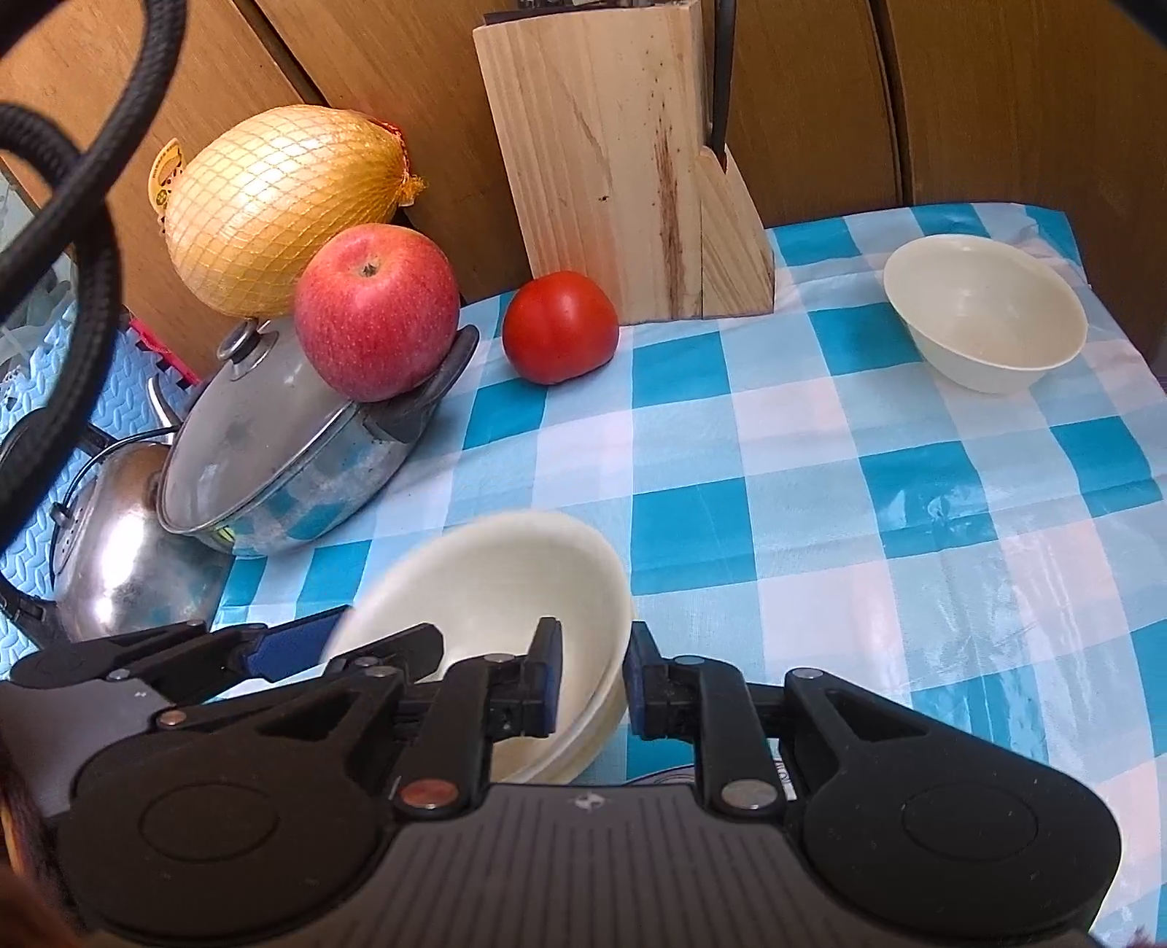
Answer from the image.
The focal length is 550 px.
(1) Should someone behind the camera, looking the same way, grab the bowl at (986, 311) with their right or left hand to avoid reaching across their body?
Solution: right
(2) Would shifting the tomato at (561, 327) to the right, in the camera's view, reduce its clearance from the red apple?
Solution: no
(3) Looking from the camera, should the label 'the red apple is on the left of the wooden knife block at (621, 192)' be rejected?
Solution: no
